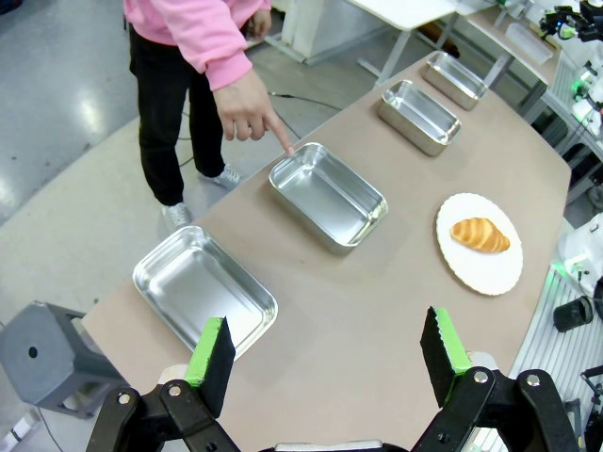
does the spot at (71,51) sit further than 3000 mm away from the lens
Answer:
no
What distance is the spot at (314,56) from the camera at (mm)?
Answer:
2110 mm
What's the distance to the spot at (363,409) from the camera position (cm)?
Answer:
45 cm
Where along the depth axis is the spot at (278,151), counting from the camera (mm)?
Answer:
1760 mm
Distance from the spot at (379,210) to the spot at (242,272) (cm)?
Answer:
26 cm
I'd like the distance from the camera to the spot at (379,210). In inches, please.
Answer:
22 in
